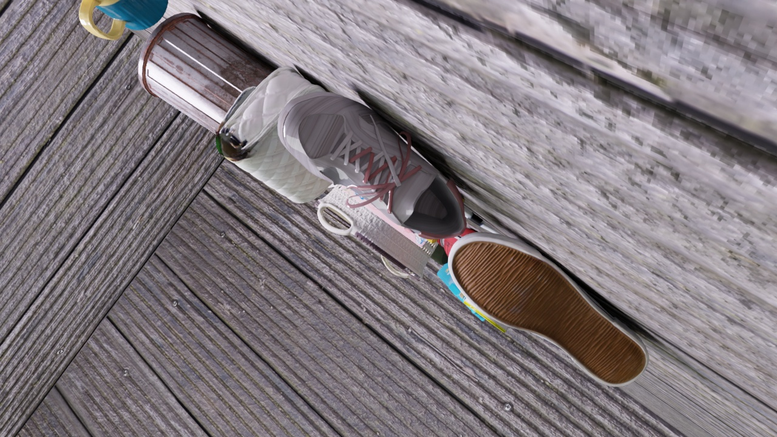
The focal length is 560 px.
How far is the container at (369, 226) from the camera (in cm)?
102.8
